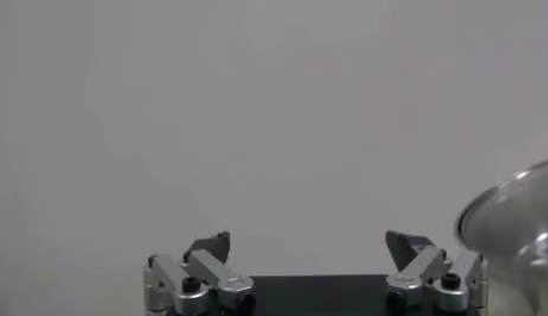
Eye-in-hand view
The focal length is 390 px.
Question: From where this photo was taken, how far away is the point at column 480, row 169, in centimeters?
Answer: 60.4 cm

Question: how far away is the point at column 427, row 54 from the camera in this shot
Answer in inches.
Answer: 23.7 in

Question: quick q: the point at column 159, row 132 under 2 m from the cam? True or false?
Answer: True

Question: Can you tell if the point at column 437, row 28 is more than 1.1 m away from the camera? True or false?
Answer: False

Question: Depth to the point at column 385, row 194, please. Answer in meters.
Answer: 0.621 m

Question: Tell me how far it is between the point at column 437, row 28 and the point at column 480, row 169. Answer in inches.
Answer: 9.2 in

